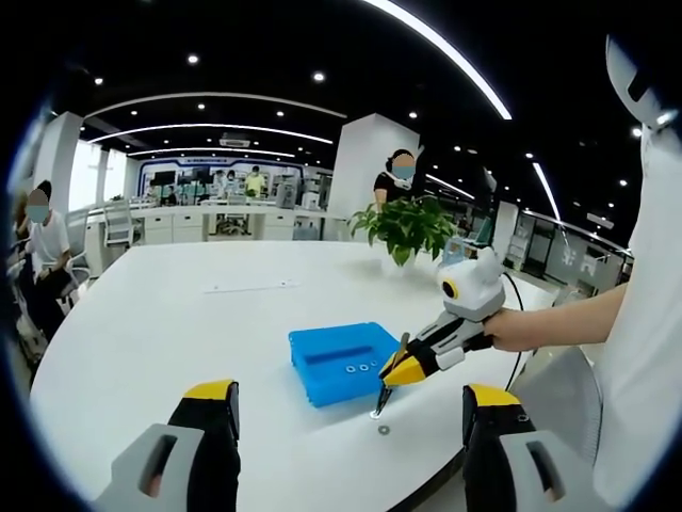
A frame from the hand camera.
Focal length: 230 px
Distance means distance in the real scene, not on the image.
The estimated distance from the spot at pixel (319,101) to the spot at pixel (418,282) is 3.48 m.
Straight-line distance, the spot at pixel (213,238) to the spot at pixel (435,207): 4.10 m.
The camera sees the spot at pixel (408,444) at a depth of 0.22 m.
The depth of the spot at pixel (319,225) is 3.82 m.
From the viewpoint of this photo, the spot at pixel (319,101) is 2.77 m away.
